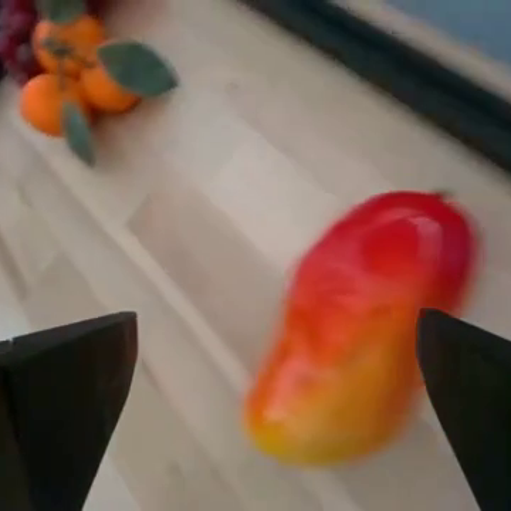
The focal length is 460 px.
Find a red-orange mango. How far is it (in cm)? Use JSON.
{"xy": [361, 330], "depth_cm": 16.2}
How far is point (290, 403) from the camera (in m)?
0.17
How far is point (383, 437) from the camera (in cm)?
16.8
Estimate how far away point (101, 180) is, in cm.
29.8
